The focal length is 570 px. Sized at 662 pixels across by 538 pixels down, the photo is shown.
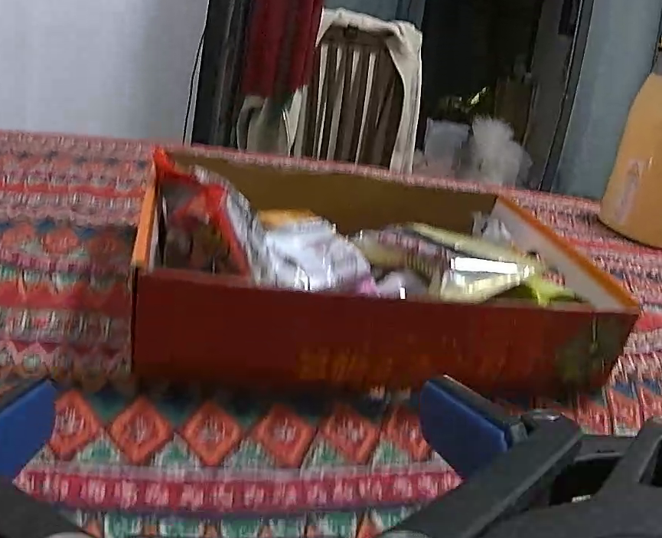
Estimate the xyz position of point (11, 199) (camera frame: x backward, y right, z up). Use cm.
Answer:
(-47.1, -29.5, 6.3)

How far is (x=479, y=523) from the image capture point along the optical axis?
0.228 ft

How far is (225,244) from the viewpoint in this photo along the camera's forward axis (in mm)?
288

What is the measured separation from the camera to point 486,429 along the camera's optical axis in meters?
0.108

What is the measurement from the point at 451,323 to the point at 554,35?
4.001 metres

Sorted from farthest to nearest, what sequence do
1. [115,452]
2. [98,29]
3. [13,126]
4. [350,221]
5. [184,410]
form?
[98,29], [13,126], [350,221], [184,410], [115,452]

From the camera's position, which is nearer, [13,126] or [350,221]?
[350,221]

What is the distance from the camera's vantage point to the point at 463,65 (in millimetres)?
3763

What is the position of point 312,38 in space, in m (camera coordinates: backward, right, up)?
(-1.587, -0.040, 0.671)

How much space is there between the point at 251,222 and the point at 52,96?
5.875 feet

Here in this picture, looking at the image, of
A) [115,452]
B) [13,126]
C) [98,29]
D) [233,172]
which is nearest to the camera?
[115,452]

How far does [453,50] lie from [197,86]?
2354mm

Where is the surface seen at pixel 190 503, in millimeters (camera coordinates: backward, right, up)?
(-232, -59, -104)

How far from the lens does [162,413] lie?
28.0 cm

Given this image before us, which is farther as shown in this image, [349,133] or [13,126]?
[349,133]

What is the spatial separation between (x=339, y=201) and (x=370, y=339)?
0.748ft

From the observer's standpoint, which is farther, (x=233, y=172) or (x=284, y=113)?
(x=284, y=113)

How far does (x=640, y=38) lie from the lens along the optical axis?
241.2 centimetres

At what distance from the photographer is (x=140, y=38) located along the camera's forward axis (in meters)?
1.783

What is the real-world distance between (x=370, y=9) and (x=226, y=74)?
714 mm

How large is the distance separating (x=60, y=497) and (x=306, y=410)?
14.2cm

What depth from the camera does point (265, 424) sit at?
0.961 feet

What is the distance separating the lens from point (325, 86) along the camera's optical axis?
171.9 centimetres
